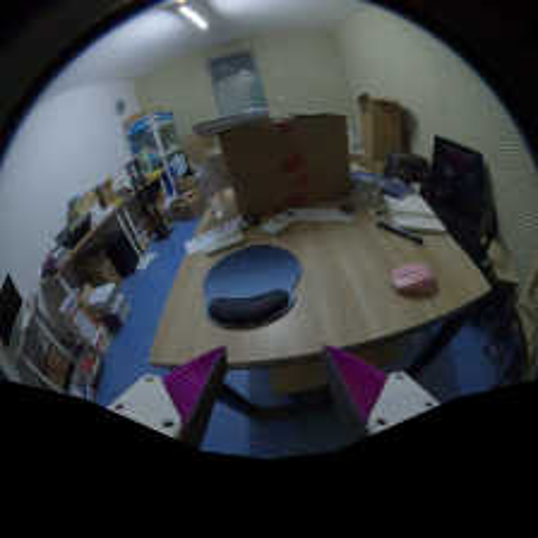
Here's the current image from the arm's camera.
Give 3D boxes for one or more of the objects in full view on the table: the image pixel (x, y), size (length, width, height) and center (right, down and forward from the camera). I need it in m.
1. pink computer mouse: [419, 279]; [0.106, 0.051, 0.035]; [0.291, 0.023, 0.344] m
2. blue mouse pad: [250, 287]; [0.238, 0.220, 0.022]; [-0.039, 0.023, 0.457] m

